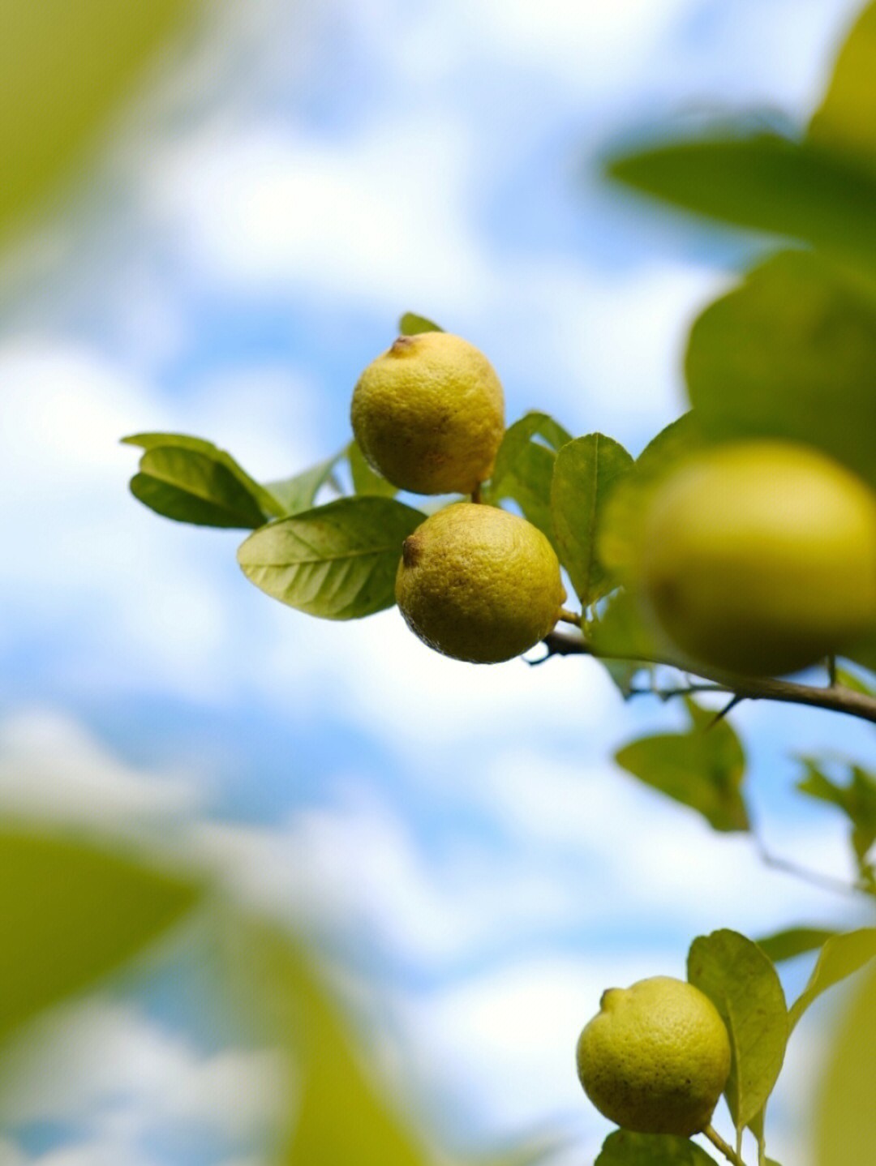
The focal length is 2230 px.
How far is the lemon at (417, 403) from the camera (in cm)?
67.8
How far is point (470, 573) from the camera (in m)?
0.645
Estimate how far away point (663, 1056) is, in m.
0.673
